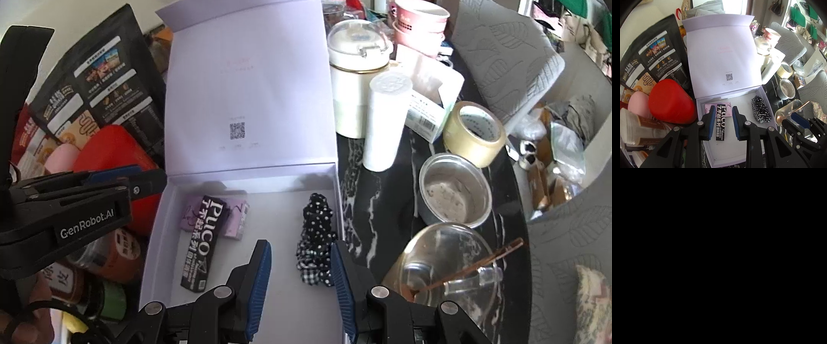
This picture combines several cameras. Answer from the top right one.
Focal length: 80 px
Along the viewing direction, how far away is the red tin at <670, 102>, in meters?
I'd say 0.131 meters.
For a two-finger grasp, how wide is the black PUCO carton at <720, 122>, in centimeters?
Just about 2.6 centimeters.
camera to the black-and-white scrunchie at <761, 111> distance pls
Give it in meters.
It's about 0.229 meters away.
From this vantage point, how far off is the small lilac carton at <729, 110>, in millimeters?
Looks like 255 millimeters.
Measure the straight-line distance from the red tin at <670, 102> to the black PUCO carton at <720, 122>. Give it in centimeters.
Close to 15.3 centimeters.
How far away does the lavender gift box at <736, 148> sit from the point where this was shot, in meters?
The lavender gift box at <736, 148> sits about 0.206 meters away.
